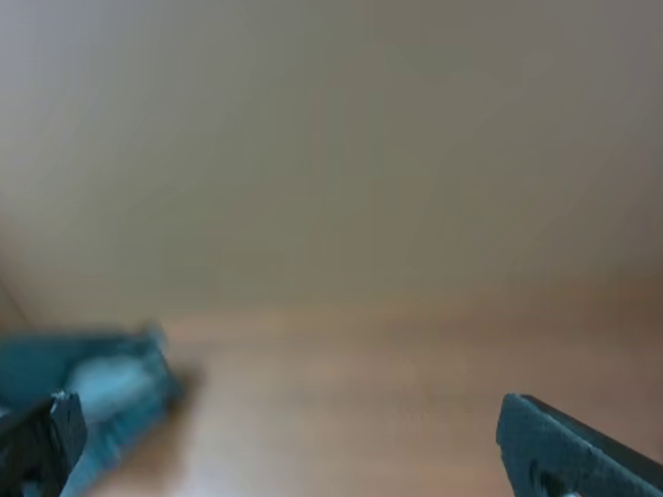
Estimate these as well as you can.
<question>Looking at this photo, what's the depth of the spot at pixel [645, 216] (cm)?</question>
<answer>58.7</answer>
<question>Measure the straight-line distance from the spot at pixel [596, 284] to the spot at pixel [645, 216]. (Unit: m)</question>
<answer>0.100</answer>
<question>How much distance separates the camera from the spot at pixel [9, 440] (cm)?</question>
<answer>6.7</answer>
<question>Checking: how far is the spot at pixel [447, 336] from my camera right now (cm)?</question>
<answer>60.8</answer>
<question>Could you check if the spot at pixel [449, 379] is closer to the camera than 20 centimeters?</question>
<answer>No.</answer>
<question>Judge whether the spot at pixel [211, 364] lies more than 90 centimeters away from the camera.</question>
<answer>No.</answer>
